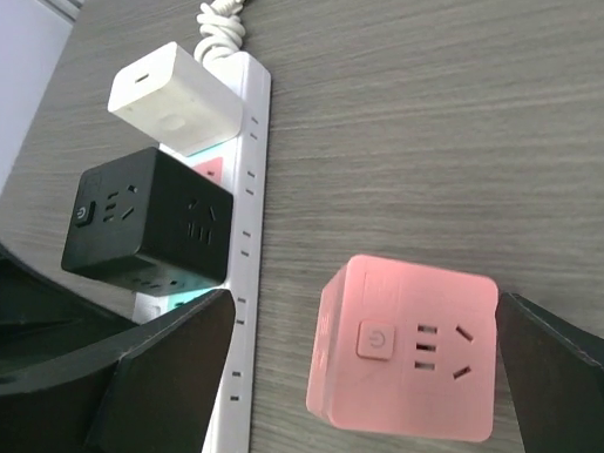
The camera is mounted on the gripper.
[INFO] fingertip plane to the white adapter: 149 millimeters
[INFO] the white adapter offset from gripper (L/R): left by 111 millimeters
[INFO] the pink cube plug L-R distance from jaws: right by 15 millimeters
